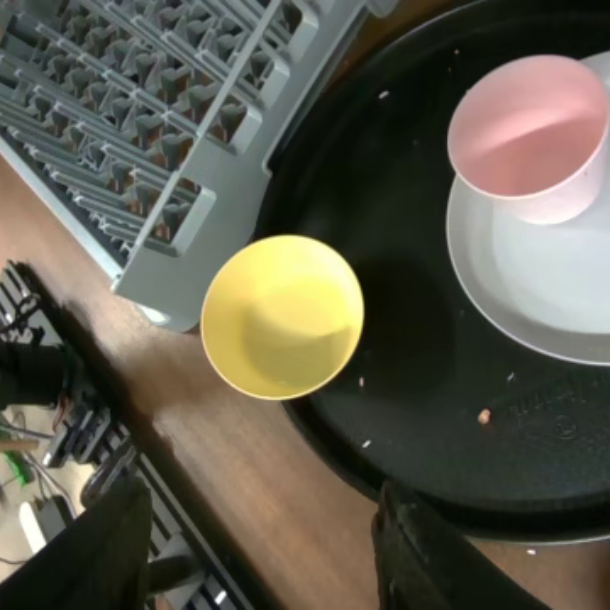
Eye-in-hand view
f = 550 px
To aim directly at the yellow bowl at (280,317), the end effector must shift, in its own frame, down.
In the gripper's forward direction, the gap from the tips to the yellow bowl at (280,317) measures 13 in.
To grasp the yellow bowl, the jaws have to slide right.
